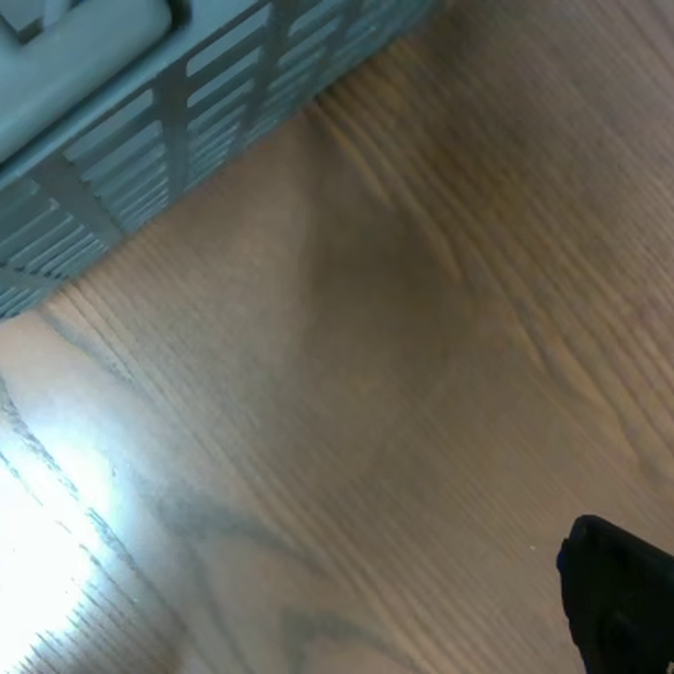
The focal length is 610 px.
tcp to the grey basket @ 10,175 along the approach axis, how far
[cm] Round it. 6 cm
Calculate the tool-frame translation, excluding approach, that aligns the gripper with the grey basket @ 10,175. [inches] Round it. Left: 2 in and up: 2 in
